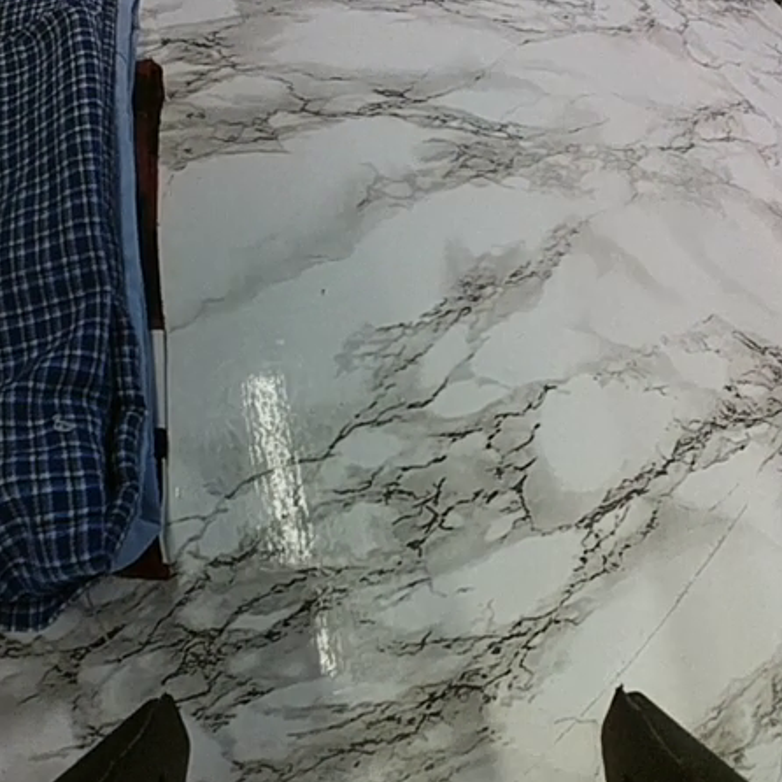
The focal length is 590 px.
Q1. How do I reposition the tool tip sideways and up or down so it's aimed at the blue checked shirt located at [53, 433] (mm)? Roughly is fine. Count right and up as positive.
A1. [-76, 37]

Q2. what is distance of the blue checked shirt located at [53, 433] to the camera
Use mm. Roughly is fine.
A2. 117

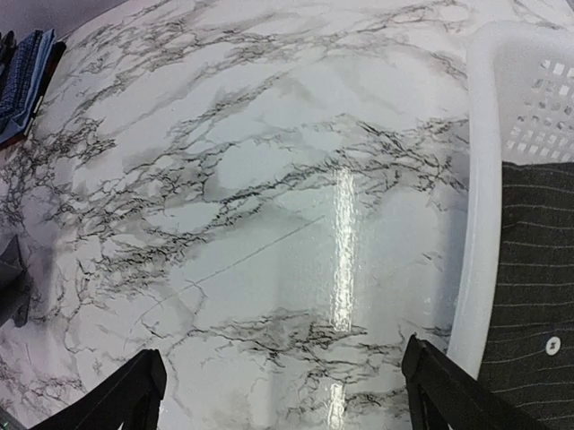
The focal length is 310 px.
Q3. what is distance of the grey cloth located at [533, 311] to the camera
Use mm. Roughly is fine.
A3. 157

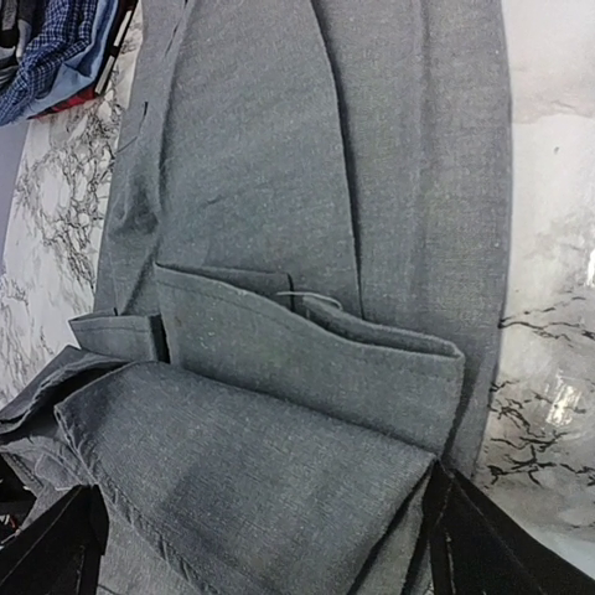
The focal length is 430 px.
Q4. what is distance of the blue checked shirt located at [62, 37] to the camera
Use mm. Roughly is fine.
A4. 282

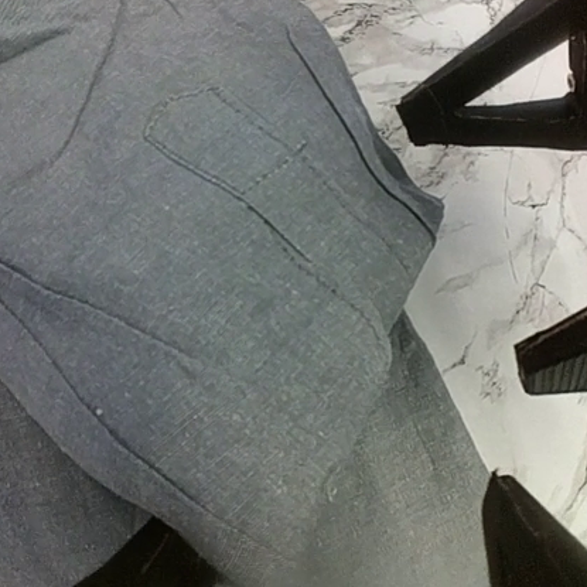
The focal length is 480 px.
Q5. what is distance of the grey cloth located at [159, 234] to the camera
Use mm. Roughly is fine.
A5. 94

